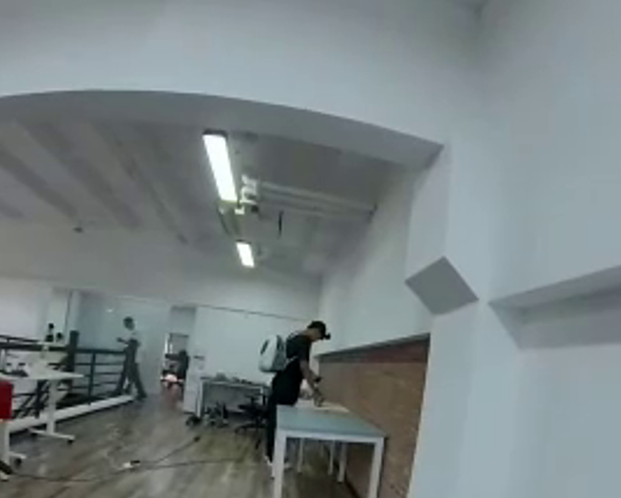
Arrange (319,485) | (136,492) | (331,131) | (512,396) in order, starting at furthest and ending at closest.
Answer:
(319,485) → (136,492) → (331,131) → (512,396)

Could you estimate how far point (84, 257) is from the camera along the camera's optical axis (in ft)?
17.686

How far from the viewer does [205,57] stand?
4.880 ft

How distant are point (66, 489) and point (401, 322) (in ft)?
9.459

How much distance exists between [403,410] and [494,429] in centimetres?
115.2

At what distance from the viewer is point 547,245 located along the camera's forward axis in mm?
914

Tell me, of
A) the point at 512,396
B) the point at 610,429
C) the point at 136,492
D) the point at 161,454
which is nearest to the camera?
the point at 610,429

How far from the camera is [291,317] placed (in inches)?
223.54

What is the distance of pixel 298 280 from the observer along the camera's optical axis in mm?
5877

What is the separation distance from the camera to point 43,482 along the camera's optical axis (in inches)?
79.98

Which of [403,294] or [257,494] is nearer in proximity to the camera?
[403,294]

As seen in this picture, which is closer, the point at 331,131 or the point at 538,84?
the point at 538,84

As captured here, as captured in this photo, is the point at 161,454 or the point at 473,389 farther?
the point at 161,454

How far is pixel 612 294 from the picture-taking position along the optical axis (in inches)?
30.33

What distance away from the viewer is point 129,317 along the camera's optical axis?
5446mm

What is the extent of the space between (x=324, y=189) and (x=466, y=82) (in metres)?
2.545

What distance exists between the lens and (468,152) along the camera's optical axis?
1.366 metres

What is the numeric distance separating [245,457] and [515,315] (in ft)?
11.997

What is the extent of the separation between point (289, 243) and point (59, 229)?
12.819 ft

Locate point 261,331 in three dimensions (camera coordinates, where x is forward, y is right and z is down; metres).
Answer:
(5.557, -0.808, 1.307)

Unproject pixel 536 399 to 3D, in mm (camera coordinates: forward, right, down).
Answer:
(942, 753, 455)

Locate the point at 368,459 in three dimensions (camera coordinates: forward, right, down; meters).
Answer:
(2.475, 0.473, 1.706)

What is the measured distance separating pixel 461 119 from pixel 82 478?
11.967ft
